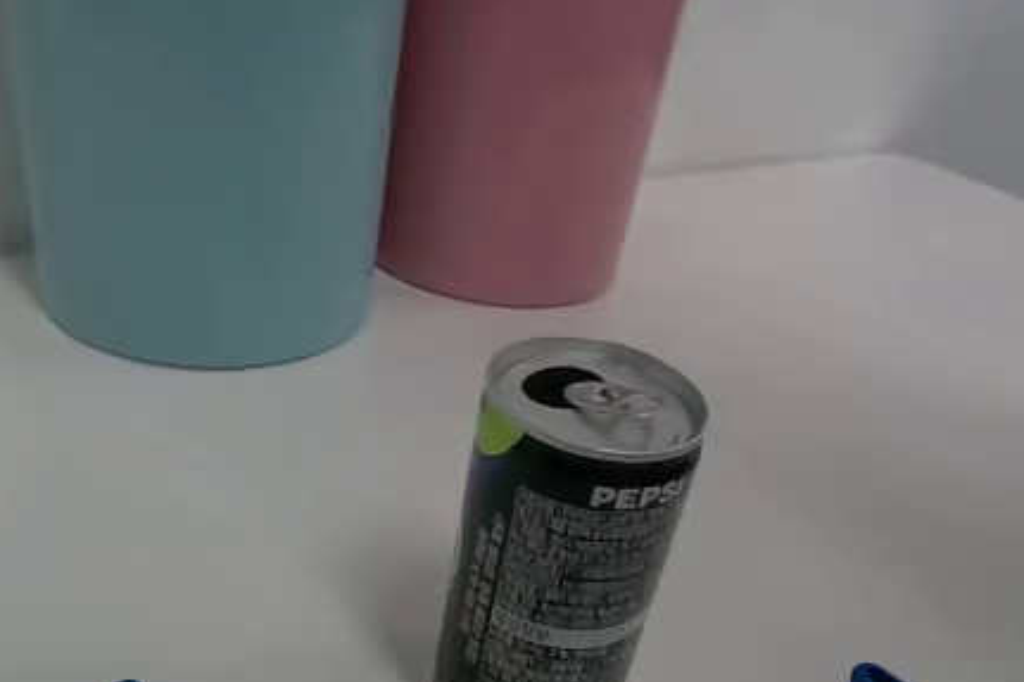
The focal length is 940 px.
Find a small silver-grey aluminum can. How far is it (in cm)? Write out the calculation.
Location: (561, 557)
Edge pixels: (460, 534), (661, 574)
Span in the image = √((661 - 460)² + (574 - 534)²) = 205 px
Real span ≈ 4.9 cm
Depth = focal length · real span / span in the image = 940 · 4.9 / 205 = 22.5 cm
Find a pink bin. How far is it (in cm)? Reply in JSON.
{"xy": [547, 48], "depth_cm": 41.8}
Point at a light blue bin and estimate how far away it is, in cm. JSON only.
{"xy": [191, 39], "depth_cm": 32.2}
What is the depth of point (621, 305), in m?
0.516
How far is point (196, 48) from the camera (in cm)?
32.4
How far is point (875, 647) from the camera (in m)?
0.309
